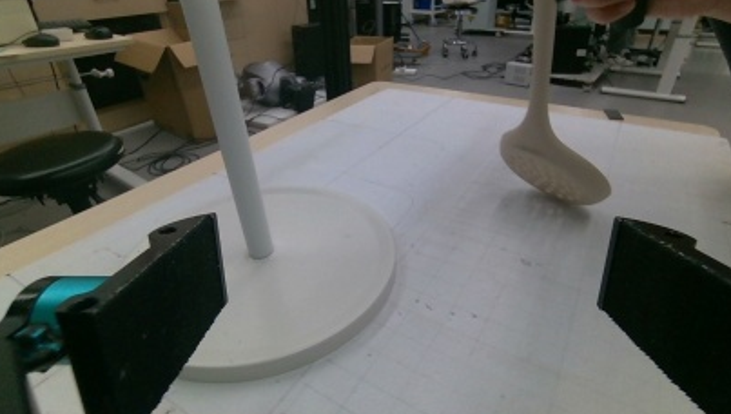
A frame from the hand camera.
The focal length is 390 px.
What is the true 3D distance from the point at <26, 271> to the point at <49, 13>? Answer: 233.6 cm
what is distance of the point at <49, 13> to the camera Answer: 196.4 cm
Guess how far the point at <655, 242> is from the lens. Answer: 7.4 cm
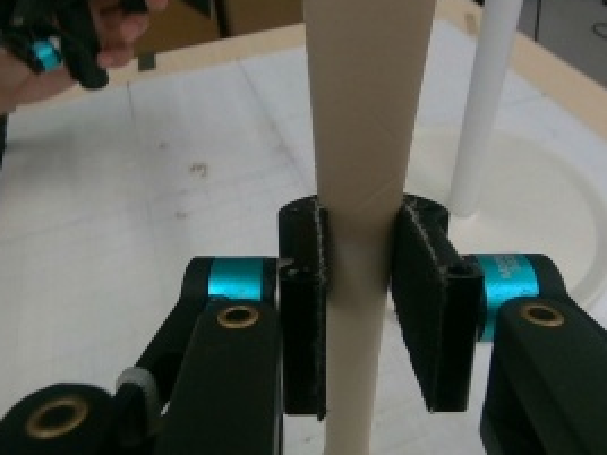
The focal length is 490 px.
What is the true 3D distance from the point at <281, 37> to the point at <415, 424>? Answer: 51.0 cm
what is distance of the point at <415, 424> to the camera Answer: 26.0 cm
Guess how far the point at <37, 356> is from the lens. Answer: 30.8 cm
